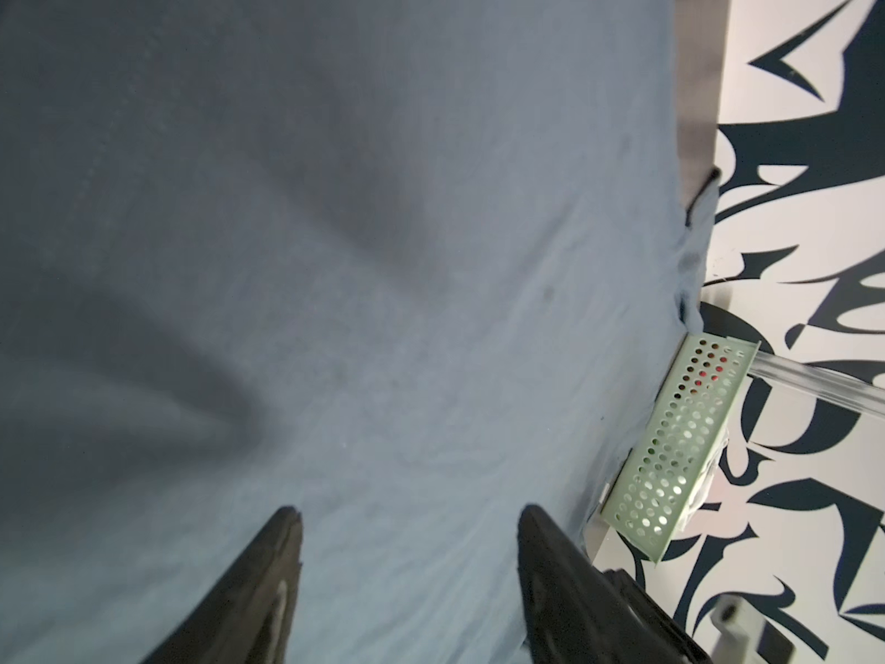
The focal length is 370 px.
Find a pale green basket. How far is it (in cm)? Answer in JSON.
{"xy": [664, 471], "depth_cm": 53.4}
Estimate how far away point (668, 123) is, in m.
0.244
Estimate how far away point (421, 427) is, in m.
0.156
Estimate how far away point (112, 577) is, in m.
0.089
